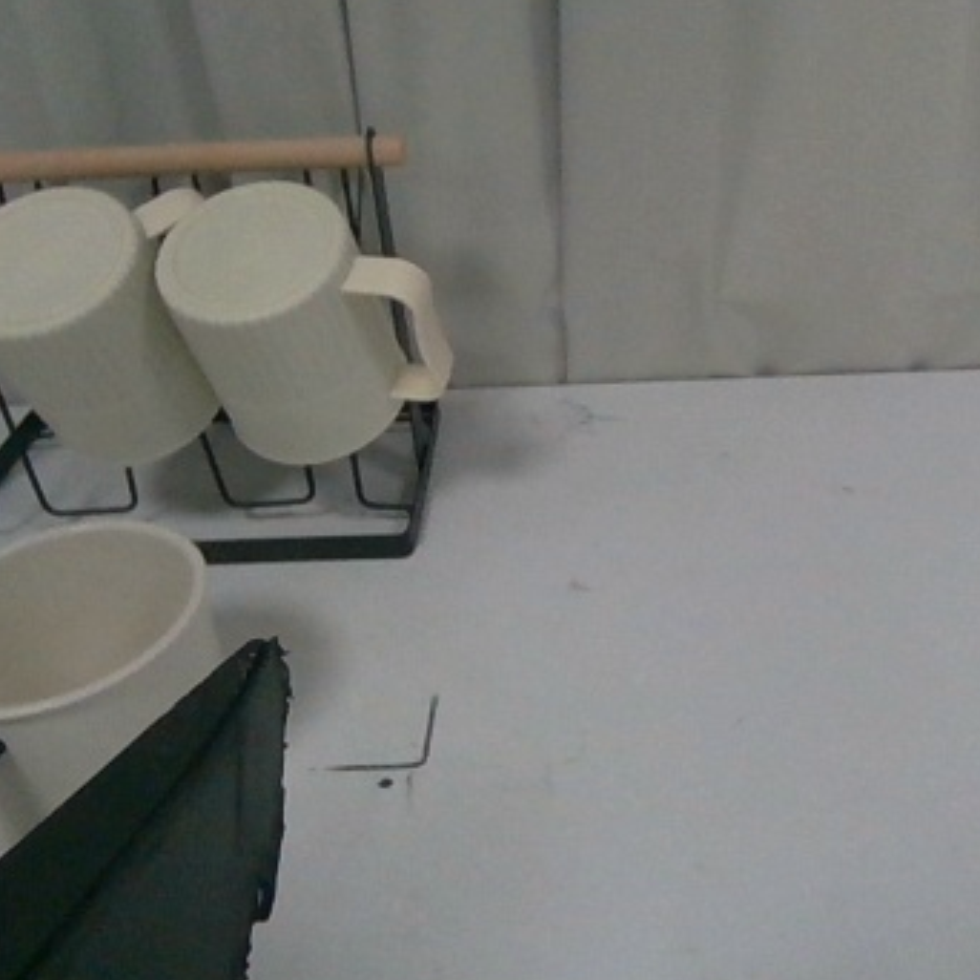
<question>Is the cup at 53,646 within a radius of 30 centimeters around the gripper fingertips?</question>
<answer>no</answer>
